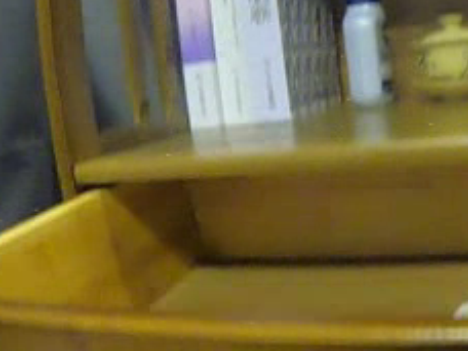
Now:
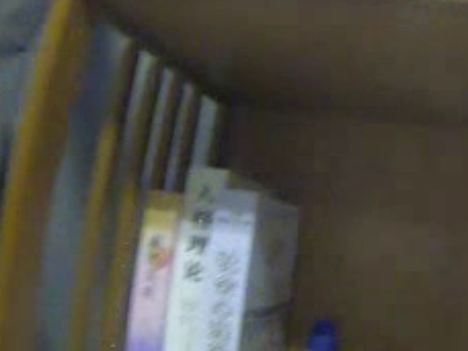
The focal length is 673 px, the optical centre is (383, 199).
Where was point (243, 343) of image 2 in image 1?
[284, 5]
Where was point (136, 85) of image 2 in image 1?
out of view
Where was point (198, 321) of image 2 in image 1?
out of view
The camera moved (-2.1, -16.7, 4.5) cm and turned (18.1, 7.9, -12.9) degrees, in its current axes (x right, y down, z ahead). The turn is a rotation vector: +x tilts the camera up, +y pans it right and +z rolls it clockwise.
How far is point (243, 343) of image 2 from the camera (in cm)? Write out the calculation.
Same point in image 1: (284, 5)
Lens distortion: too large to triangulate
Depth ≈ 52.2 cm
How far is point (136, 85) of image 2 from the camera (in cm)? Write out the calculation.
Same point in image 1: out of view, so can't triangulate
Depth ≈ 49.7 cm
